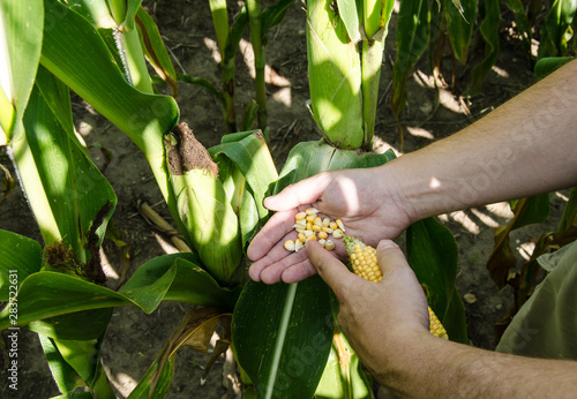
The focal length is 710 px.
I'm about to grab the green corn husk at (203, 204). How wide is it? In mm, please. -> Approx. 62 mm.
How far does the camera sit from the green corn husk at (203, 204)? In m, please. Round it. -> Approx. 0.86 m.
